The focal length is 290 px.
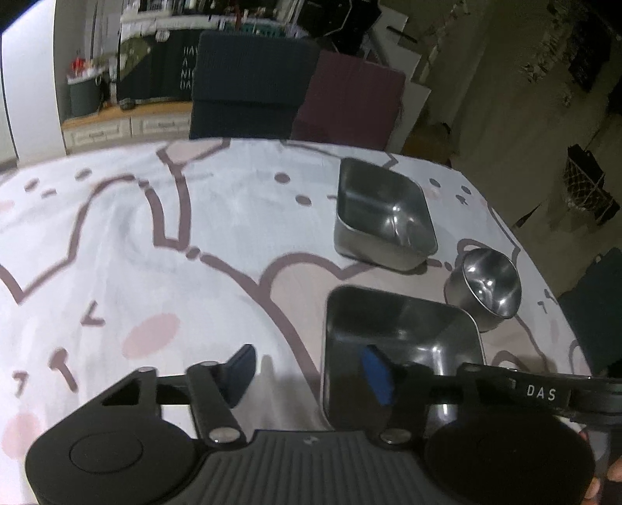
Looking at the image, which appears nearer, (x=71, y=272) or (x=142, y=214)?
(x=71, y=272)

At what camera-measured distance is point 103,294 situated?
0.634ft

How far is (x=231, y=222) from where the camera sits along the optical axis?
273mm

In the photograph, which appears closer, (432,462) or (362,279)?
(432,462)

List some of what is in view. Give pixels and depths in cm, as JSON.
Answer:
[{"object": "dark blue chair", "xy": [248, 85], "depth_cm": 77.3}, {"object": "round bowl", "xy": [485, 289], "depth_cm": 31.5}, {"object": "tablecloth", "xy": [155, 241], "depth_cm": 23.7}, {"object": "maroon chair", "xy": [350, 97], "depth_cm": 150.3}]

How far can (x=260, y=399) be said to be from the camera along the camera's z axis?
0.186 metres

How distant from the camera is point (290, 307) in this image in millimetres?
236

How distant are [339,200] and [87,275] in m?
0.244

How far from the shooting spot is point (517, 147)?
1792mm

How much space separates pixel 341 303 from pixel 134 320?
157mm

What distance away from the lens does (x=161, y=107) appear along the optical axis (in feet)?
4.610

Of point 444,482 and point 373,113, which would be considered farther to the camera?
point 373,113

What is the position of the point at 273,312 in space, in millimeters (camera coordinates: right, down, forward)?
(-29, 23, 229)

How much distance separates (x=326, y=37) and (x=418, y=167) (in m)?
1.500

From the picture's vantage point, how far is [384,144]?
2008 millimetres

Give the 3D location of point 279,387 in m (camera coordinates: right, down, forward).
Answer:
(-0.021, 0.073, 0.195)

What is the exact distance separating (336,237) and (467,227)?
256mm

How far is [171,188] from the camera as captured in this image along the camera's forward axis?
0.281 metres
